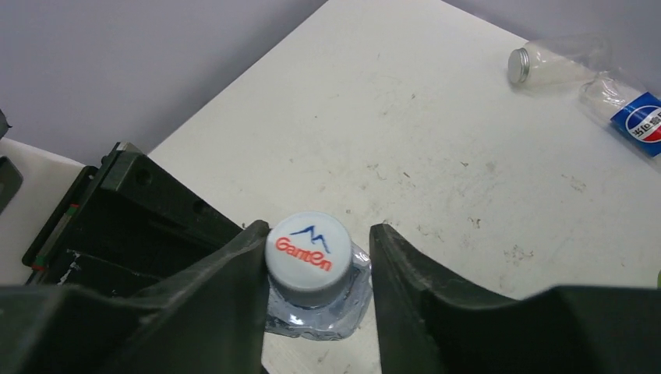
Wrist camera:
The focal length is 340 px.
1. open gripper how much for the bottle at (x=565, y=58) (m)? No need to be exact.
I'd put it at 0.07 m.
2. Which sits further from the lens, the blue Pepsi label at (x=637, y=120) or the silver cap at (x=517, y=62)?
The silver cap is the more distant one.
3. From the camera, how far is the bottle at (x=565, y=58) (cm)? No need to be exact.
Roughly 53 cm.
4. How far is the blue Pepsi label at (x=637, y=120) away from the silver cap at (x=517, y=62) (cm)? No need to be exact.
My estimate is 18 cm.
